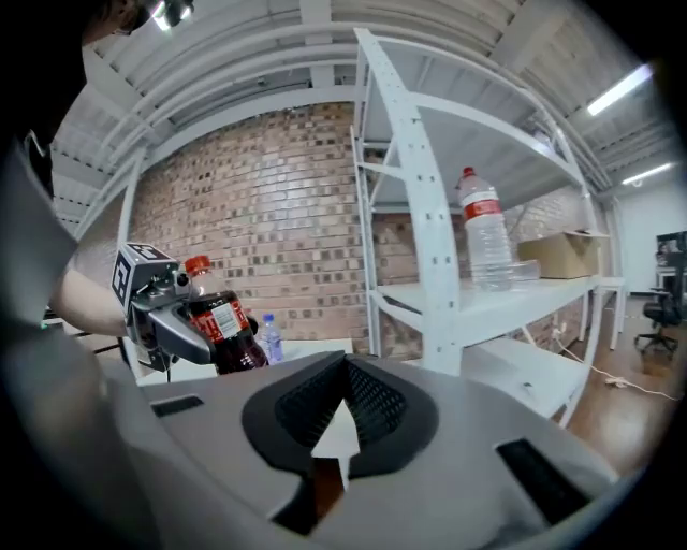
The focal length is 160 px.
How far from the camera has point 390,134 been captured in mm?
752

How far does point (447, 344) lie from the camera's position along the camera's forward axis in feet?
0.63

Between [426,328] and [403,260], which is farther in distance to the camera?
[403,260]

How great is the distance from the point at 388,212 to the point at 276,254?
2.092 feet

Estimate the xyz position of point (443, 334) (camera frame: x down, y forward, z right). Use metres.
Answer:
(0.086, 0.192, 0.135)

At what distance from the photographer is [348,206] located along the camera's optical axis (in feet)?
2.80

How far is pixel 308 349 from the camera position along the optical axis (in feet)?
2.38

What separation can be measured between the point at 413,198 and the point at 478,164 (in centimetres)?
46.3

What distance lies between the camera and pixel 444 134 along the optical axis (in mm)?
299

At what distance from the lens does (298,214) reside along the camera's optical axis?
2.800ft

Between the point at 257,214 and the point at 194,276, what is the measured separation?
2.844 feet

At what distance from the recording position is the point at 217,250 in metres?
0.86

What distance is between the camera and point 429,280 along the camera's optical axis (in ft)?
0.66

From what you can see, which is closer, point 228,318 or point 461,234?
point 228,318

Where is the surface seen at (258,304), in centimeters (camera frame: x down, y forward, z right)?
(18.7, 84.3, -48.6)

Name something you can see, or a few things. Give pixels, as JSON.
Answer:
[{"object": "large water bottle", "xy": [485, 231]}, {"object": "cardboard carton", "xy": [558, 256]}]

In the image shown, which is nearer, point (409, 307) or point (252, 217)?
point (409, 307)

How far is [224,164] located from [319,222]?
33.98 inches
